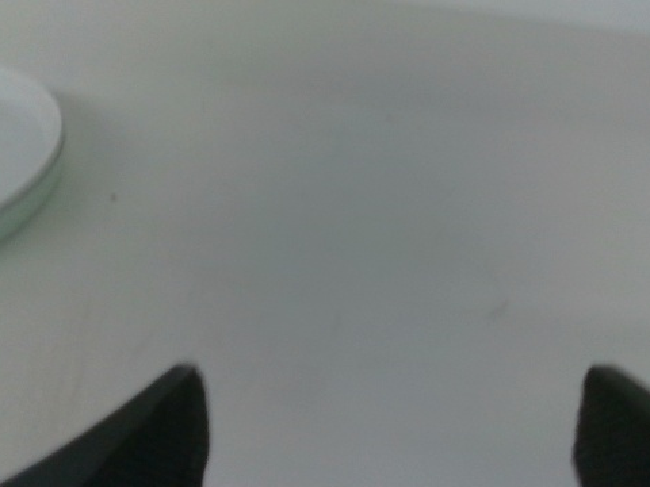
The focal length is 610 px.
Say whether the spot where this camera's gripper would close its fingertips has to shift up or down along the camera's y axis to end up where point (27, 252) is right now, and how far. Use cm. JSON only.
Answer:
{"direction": "up", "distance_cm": 2.7}

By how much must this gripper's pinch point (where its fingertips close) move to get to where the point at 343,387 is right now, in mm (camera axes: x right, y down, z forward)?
(-6, 31, 146)

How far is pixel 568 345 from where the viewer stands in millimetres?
286

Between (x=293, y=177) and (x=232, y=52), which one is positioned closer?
(x=293, y=177)

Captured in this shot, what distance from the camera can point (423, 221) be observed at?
0.35 meters

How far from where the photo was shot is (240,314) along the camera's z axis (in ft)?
0.96

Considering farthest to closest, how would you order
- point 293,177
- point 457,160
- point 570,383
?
point 457,160 → point 293,177 → point 570,383

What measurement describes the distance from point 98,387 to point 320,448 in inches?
3.76

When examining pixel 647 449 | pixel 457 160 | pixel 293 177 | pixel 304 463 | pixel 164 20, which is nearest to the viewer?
pixel 647 449

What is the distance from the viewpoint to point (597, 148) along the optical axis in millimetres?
414

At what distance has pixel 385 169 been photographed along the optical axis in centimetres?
37.7

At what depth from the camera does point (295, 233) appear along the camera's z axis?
1.095 ft

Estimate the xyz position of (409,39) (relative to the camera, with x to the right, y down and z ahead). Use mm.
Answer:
(72, -173, 518)

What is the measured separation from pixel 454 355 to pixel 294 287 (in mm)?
84

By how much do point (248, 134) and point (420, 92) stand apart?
0.14 m

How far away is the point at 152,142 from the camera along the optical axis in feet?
1.26

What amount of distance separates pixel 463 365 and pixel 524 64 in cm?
32.4

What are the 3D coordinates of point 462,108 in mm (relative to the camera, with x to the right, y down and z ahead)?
(100, -98, 442)

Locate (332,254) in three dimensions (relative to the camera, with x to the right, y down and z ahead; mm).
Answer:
(4, 6, 323)

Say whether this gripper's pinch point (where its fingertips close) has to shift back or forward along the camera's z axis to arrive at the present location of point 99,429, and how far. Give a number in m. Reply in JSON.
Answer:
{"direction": "back", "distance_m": 0.027}

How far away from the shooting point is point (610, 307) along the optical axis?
0.30 meters

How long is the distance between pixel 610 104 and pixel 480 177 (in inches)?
6.27

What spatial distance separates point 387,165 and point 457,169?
0.148 feet

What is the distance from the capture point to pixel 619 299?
309 millimetres

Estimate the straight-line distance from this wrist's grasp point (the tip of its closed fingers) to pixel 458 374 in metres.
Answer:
0.16

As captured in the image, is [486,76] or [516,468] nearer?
[516,468]
